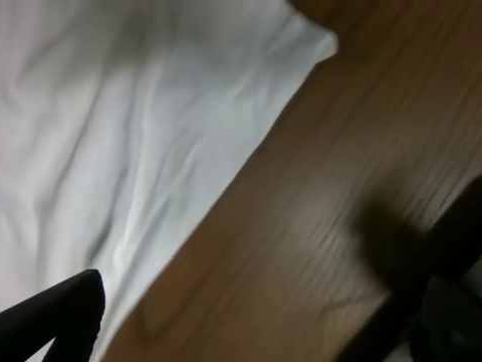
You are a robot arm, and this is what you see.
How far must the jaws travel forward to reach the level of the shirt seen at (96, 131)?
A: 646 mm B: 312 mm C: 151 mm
C: 151 mm
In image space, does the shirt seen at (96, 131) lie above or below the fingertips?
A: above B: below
A: above
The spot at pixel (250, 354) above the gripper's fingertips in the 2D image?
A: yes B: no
B: no
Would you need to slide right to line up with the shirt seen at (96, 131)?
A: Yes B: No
B: No
